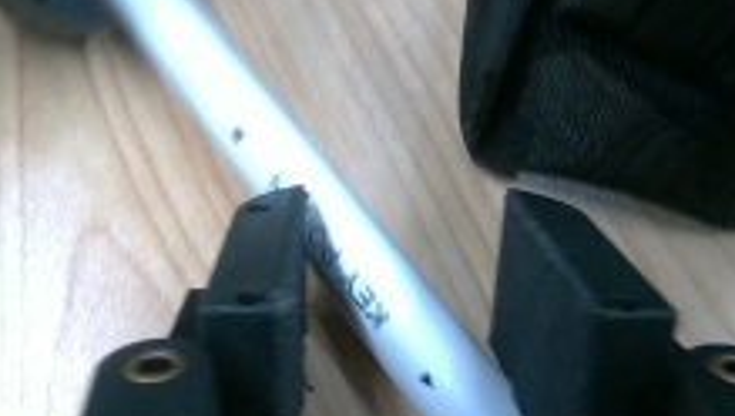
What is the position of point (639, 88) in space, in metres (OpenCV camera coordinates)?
(0.034, -0.015, 0.094)

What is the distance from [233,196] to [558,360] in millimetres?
64

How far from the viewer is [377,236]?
93 millimetres

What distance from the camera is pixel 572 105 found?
10.1 centimetres

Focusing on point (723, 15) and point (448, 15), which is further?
point (448, 15)

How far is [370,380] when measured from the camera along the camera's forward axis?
0.348 feet

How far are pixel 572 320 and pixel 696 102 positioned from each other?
1.46 inches

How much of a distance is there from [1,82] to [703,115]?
115 mm

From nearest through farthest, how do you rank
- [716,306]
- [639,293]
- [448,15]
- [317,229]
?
[639,293] → [317,229] → [716,306] → [448,15]

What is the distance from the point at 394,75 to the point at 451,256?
0.123 feet

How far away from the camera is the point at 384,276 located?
0.092 metres

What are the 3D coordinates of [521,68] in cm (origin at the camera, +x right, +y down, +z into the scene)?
(2.1, -1.9, 9.9)

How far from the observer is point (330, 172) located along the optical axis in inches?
3.87

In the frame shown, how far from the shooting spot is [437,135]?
0.128 metres

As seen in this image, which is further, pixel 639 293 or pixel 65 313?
pixel 65 313

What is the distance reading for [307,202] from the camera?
9.3cm

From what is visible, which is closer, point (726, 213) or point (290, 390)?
point (290, 390)

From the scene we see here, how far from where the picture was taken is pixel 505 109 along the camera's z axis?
0.352 feet

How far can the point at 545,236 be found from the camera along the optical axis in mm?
82

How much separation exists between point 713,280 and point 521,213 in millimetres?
47

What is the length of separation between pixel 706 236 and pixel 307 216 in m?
0.068

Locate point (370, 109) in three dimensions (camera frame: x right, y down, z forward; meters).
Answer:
(0.000, -0.018, 0.130)

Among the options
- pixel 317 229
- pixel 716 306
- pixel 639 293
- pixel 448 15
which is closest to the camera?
pixel 639 293
